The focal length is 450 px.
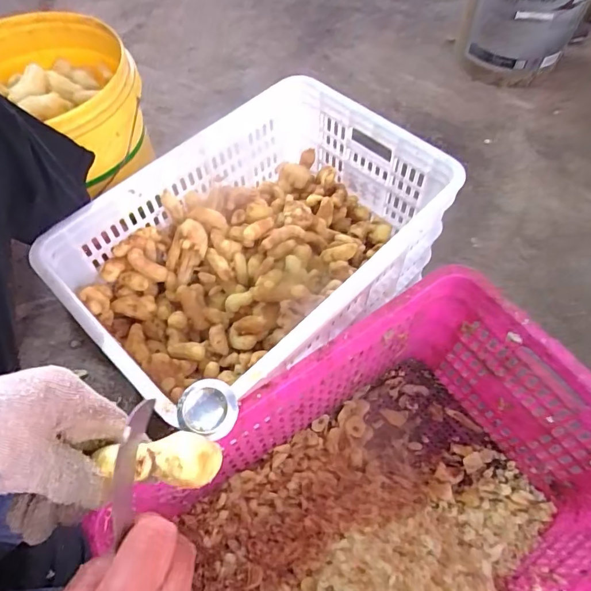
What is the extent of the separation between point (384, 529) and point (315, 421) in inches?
7.10

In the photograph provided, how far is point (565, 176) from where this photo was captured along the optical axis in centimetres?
100.0

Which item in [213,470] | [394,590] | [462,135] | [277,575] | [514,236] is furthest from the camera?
[462,135]

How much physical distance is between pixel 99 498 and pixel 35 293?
2.287ft

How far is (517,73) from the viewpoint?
1.146 m

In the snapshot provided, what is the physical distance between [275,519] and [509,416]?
0.360m

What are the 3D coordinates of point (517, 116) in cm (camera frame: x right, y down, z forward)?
(53.8, -43.3, 109.3)

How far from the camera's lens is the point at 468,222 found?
3.076ft

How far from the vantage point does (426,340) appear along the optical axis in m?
0.715

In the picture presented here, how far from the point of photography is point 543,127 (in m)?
1.080

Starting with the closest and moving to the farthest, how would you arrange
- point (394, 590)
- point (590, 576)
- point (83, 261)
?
point (590, 576), point (394, 590), point (83, 261)

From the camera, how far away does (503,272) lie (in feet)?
2.875

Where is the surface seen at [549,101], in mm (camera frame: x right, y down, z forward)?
(633, -484, 1125)

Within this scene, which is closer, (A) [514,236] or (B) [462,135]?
(A) [514,236]

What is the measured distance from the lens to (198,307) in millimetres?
692

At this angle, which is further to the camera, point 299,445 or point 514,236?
point 514,236

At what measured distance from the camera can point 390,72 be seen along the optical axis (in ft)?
3.847

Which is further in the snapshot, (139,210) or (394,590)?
(139,210)

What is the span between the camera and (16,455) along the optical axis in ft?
0.887

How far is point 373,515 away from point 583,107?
110.7 cm

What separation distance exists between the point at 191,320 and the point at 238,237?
0.150 meters

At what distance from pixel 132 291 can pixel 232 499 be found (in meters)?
0.340

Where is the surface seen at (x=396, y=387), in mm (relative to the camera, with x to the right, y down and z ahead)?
(168, 153, 753)
